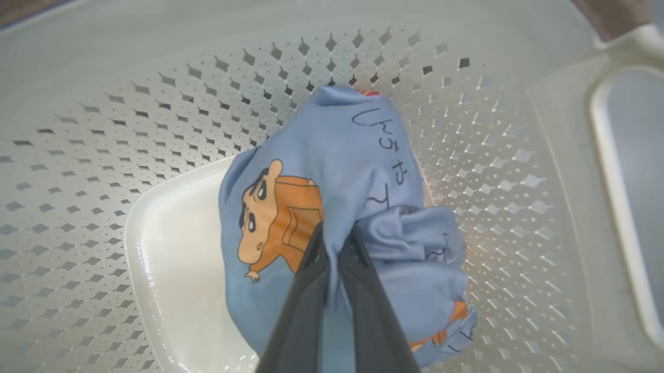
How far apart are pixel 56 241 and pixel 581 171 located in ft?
0.869

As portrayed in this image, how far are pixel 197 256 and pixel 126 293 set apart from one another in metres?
0.050

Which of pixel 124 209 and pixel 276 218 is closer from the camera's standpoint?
pixel 276 218

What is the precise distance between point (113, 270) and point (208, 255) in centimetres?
5.9

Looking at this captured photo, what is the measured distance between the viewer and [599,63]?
0.242 ft

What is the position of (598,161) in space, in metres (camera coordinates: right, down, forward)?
(0.093, -0.012, 0.085)

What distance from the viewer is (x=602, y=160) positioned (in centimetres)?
8.4

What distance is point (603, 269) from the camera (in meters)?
0.092

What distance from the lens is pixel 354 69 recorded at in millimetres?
115

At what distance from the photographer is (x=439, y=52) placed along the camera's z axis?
0.336 feet

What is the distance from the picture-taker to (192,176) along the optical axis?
16.4 centimetres

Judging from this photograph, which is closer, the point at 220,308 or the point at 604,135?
the point at 604,135

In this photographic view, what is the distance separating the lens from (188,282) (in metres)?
0.164

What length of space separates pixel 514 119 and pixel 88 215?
0.235m

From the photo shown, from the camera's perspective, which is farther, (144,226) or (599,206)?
(144,226)

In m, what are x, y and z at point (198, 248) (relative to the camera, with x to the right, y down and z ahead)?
(-0.088, 0.035, 0.166)

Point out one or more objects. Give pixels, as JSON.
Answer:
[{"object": "basket", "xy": [155, 104]}, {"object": "clothes", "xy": [358, 166]}]

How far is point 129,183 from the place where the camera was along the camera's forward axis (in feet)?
0.499
